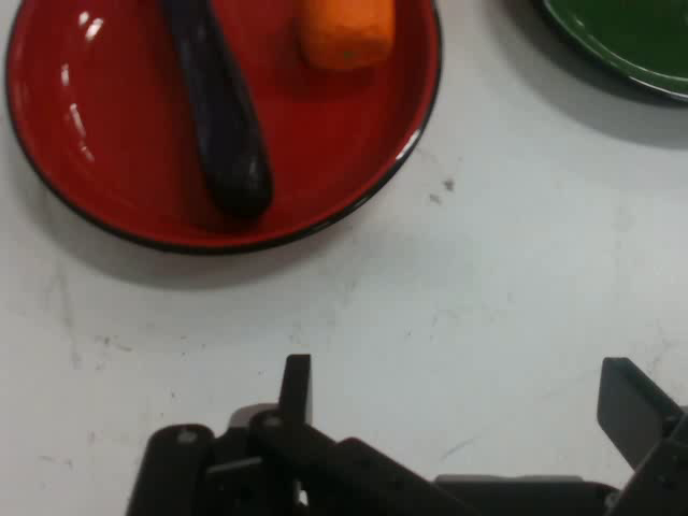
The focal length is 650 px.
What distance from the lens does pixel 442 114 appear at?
0.384 m

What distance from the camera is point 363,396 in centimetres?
34.2

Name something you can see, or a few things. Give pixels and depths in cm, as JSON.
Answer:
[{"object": "purple eggplant", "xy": [220, 117], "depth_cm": 34.0}, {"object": "green plate", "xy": [633, 48], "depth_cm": 38.7}, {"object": "red plate", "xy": [86, 182], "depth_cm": 35.9}]

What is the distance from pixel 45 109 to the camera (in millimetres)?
369

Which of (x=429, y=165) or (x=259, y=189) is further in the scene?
(x=429, y=165)

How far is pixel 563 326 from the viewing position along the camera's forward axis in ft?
1.150

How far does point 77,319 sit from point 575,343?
0.879 feet

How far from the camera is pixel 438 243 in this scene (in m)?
0.363

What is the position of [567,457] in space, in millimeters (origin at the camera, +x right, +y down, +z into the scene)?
(113, 102, 333)

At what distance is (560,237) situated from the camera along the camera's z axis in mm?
363

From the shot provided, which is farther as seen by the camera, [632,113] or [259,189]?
[632,113]

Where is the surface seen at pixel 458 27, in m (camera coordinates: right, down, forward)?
(0.069, -0.140, 0.399)

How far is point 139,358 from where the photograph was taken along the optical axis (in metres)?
0.349

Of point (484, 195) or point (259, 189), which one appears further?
point (484, 195)

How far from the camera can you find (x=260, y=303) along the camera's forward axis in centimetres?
35.6

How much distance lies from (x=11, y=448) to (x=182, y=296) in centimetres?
11.5

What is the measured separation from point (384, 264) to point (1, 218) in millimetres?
219

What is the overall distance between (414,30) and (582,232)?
14.6 centimetres
